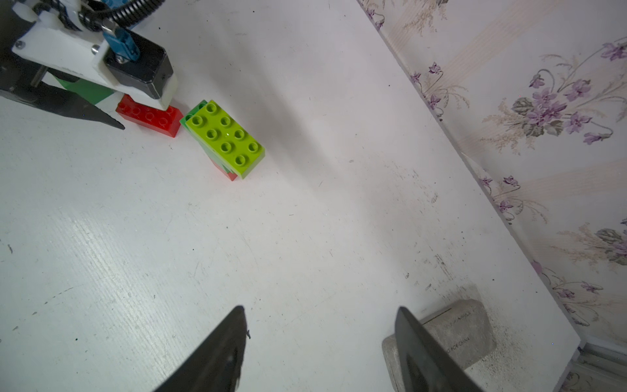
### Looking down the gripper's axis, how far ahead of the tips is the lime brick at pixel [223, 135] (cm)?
13.4 cm

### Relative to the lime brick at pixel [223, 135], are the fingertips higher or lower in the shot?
Lower

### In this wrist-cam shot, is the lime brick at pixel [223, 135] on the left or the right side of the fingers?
Left

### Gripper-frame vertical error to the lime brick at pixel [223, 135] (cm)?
4.4 cm up

